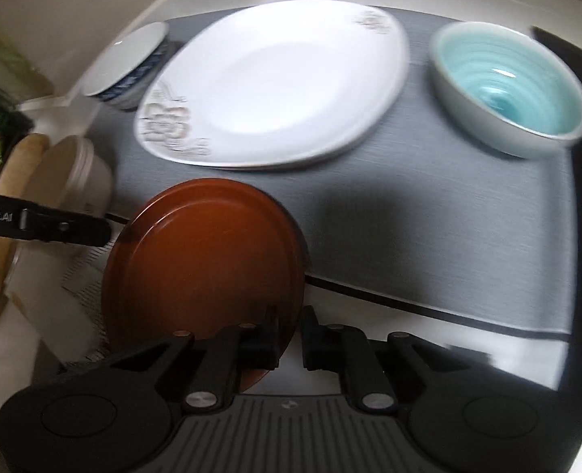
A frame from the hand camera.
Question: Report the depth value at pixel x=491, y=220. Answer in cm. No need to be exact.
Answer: 16 centimetres

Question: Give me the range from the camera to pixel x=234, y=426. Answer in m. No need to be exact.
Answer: 0.05 metres

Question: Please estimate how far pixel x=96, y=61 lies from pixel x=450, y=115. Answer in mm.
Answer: 420 millimetres

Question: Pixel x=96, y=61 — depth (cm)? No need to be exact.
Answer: 29 centimetres

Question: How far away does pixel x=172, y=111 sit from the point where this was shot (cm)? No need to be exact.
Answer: 23 centimetres

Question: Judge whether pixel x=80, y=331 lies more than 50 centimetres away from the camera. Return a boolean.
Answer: false

